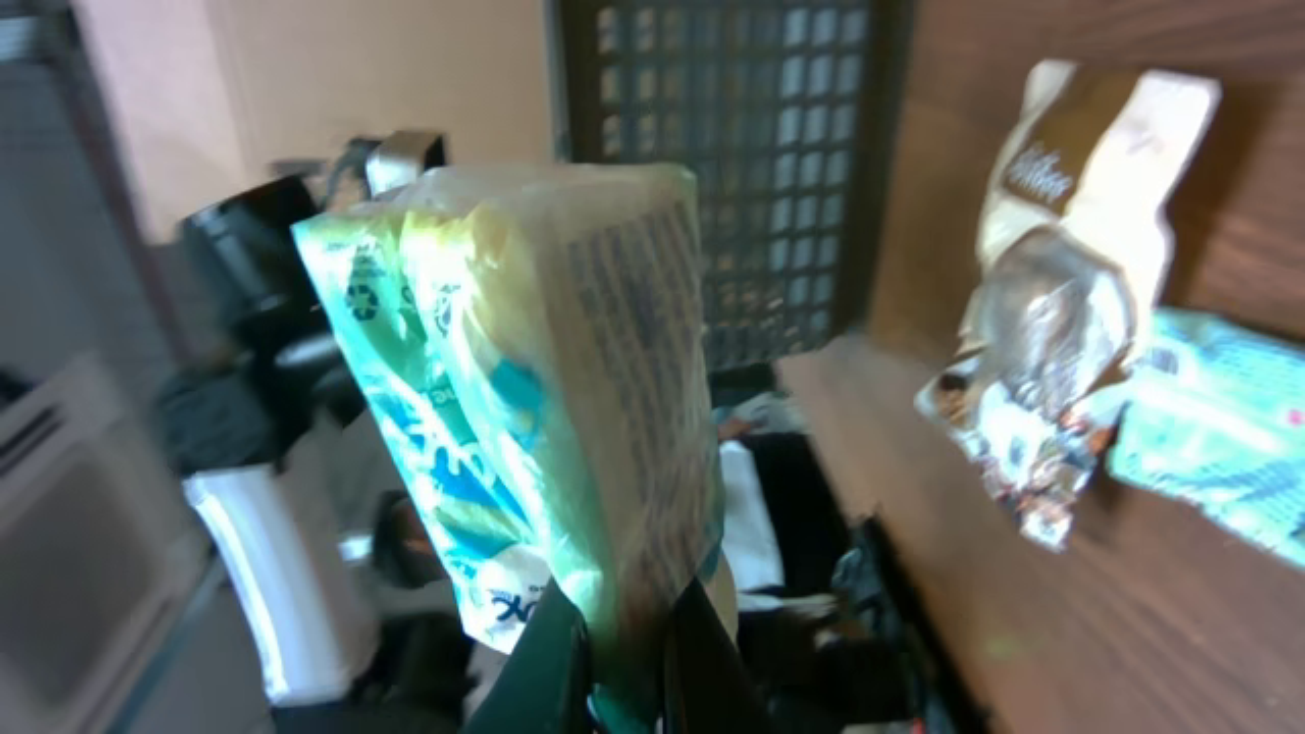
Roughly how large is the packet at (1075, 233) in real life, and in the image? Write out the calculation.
Actual span ≈ 22.5 cm
Edge pixels: (989, 495), (1130, 71)
Span in pixels = √((1130 - 989)² + (495 - 71)²) = 447 px
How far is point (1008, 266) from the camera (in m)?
0.352
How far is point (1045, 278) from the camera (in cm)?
32.9
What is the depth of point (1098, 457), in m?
0.339
